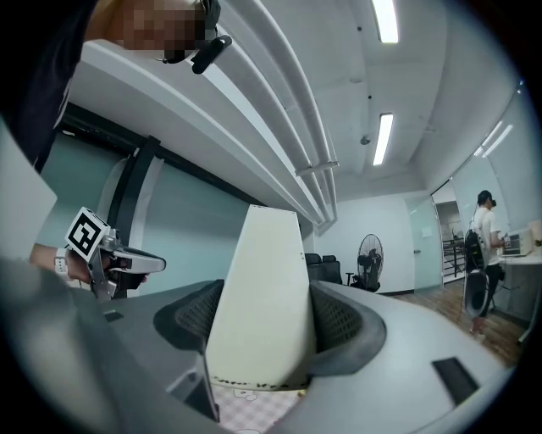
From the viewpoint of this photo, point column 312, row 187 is 1.51 metres away.
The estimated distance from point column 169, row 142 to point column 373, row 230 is 3.72 metres.
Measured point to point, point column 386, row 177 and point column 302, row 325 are 4.13 metres apart.
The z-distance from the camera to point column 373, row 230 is 2.58 metres.
